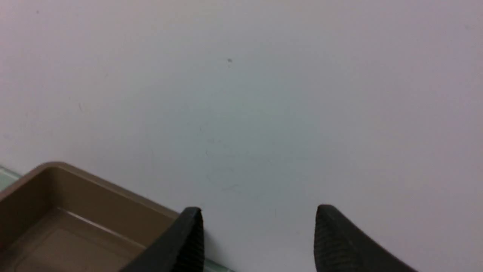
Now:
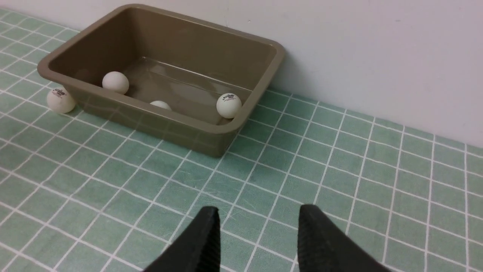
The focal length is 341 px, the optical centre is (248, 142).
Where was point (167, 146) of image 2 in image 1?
out of view
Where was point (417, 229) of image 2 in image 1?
out of view
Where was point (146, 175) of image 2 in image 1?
out of view
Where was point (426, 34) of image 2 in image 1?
hidden
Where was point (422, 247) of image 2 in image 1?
out of view
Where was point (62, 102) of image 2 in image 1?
out of view
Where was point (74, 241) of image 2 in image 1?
out of view
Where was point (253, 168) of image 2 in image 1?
out of view
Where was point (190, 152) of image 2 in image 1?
out of view
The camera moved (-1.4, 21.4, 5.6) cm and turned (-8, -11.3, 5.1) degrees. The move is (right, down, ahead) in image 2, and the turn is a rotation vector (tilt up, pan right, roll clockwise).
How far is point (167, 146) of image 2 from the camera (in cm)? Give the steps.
Same point in image 1: out of view, so can't triangulate
Depth by eye ≈ 50.5 cm
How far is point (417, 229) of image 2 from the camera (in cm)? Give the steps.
Same point in image 1: out of view, so can't triangulate
Depth by eye ≈ 43.7 cm
